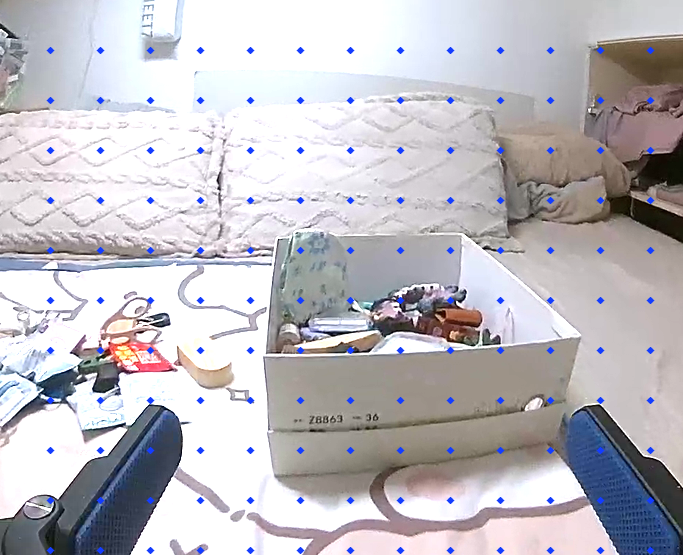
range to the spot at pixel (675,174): 45.6 in.
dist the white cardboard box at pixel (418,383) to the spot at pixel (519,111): 56.6 in.
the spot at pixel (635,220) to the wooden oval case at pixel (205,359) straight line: 54.0 in.
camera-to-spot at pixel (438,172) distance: 40.3 in.
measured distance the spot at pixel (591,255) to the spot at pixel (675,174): 24.1 in.
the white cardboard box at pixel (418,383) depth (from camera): 13.3 in.
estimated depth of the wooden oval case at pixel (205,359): 19.0 in.
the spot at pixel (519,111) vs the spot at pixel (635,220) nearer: The spot at pixel (635,220).
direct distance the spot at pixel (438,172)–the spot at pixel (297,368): 31.7 in.
